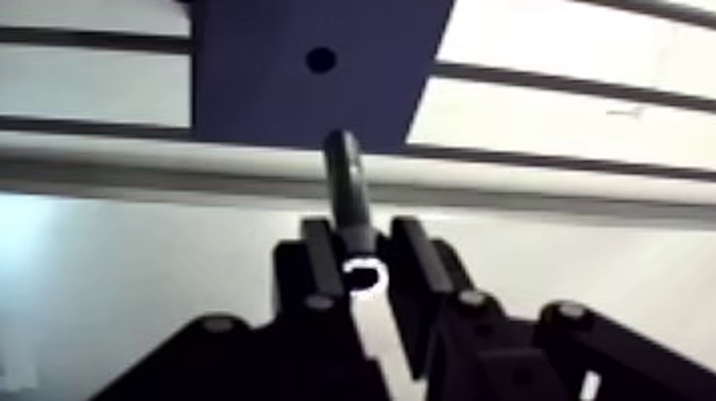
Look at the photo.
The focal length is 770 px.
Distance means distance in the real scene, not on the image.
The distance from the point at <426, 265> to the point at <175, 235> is two hundred forty-three millimetres.
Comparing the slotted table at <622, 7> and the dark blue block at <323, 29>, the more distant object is the slotted table.
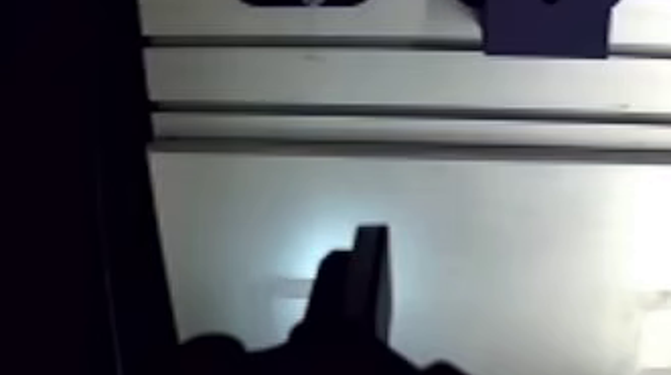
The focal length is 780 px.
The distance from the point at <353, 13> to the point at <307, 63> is forty-nine millimetres.
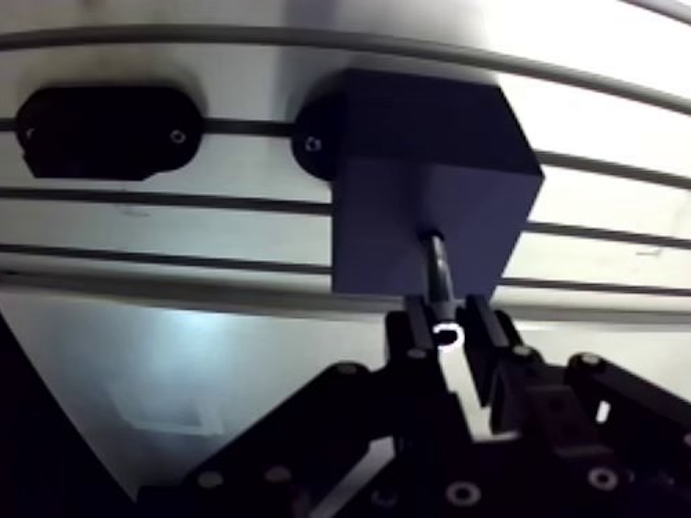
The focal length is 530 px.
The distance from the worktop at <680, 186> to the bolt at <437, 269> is two hundred millimetres.
